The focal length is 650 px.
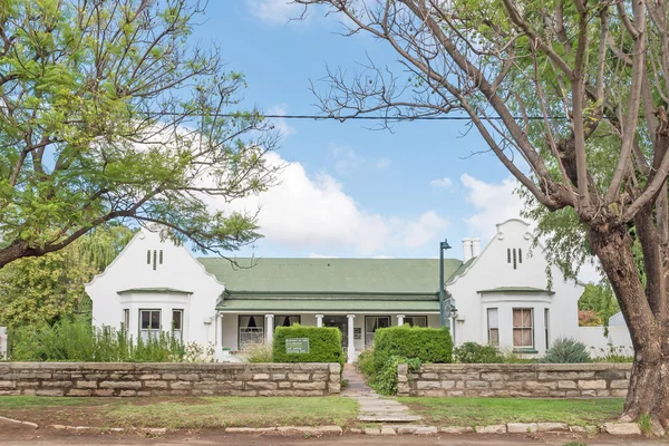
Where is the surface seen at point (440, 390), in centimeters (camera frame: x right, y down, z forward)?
(246, 387, 1505)

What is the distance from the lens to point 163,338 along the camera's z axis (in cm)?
1694

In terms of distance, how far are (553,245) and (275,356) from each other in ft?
34.9

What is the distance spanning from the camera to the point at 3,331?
2312 centimetres

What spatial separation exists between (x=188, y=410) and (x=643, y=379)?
8.11m

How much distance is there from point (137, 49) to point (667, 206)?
34.3 feet

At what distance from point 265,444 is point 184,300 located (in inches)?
859

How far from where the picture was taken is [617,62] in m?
12.4

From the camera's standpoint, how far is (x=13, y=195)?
1075 centimetres

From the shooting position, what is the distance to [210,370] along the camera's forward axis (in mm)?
14766

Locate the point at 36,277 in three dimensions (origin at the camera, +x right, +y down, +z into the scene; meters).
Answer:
(-14.81, 2.68, 32.41)

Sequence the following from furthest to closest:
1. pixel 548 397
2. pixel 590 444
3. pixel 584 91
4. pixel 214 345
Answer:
pixel 214 345
pixel 548 397
pixel 584 91
pixel 590 444

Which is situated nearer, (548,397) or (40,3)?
(40,3)

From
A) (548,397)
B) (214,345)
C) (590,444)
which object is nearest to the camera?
(590,444)

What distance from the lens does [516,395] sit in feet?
48.6

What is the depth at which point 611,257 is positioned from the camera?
11039 millimetres

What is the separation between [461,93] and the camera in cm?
1182

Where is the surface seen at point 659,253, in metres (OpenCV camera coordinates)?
(5.85, 0.55, 11.75)

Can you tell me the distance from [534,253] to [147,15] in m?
23.1

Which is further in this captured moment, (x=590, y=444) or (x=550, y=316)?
(x=550, y=316)

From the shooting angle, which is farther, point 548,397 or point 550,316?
point 550,316

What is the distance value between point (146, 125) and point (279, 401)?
6.11 meters

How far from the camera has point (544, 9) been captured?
11281mm
